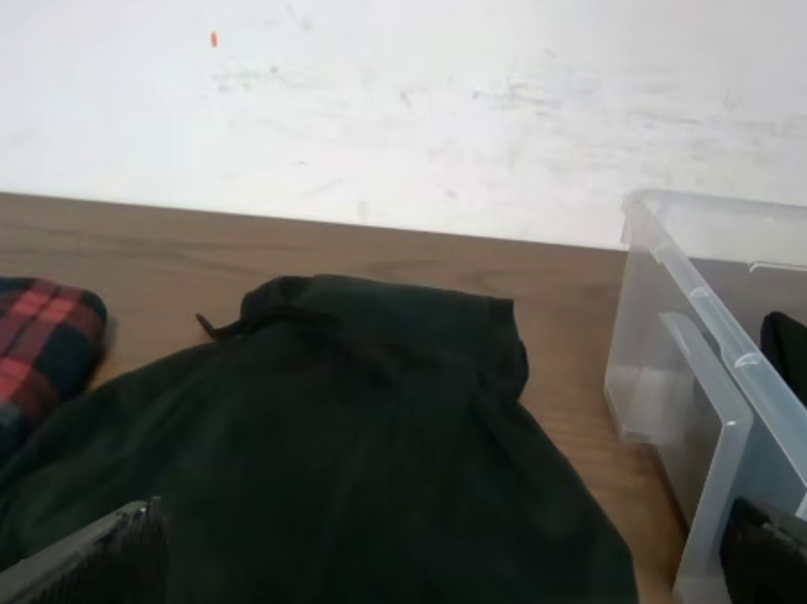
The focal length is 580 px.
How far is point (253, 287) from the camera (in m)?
0.50
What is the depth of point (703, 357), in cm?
26.8
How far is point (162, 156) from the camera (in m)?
0.60
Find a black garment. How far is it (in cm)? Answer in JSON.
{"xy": [386, 518], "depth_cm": 25.5}
